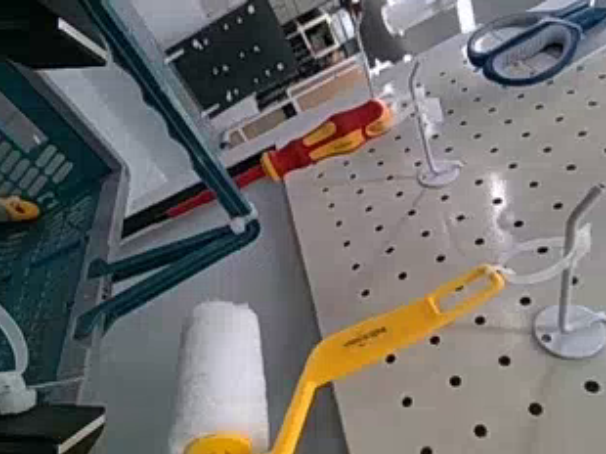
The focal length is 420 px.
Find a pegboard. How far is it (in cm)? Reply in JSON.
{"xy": [233, 59], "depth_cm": 423.6}
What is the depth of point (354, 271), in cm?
32.3
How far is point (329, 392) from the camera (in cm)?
29.1
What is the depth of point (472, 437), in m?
0.209
